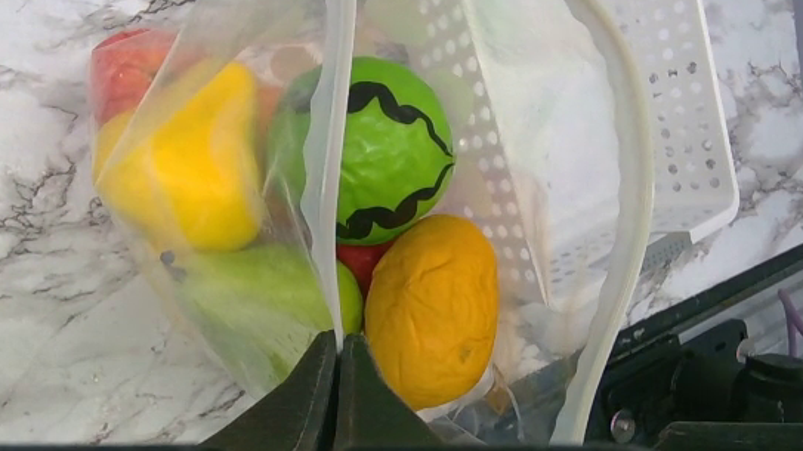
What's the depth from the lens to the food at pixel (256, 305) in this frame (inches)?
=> 9.0
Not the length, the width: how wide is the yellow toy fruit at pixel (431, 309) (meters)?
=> 0.056
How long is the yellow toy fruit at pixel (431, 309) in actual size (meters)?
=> 0.081
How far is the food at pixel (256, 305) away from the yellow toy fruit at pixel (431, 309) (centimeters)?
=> 6.9
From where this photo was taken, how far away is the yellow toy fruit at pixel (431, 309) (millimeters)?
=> 234
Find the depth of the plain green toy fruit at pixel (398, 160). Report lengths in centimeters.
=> 22.7
